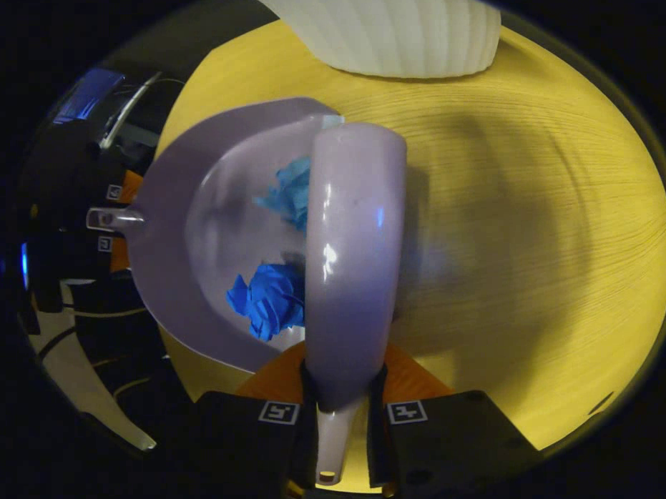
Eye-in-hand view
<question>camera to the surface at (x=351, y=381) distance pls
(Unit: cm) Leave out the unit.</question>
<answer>8.9</answer>
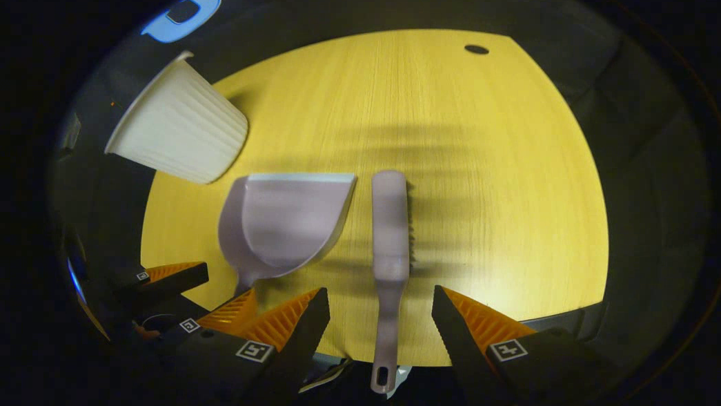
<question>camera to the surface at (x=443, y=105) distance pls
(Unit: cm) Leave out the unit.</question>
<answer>29.4</answer>
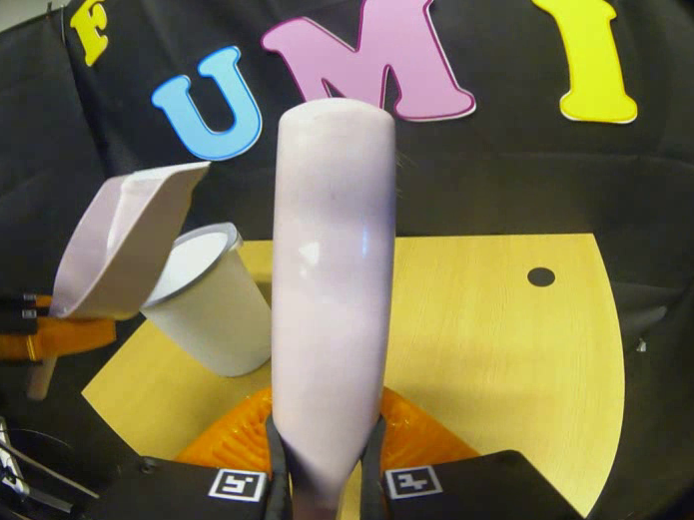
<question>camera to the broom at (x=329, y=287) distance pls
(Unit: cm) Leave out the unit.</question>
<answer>8.9</answer>
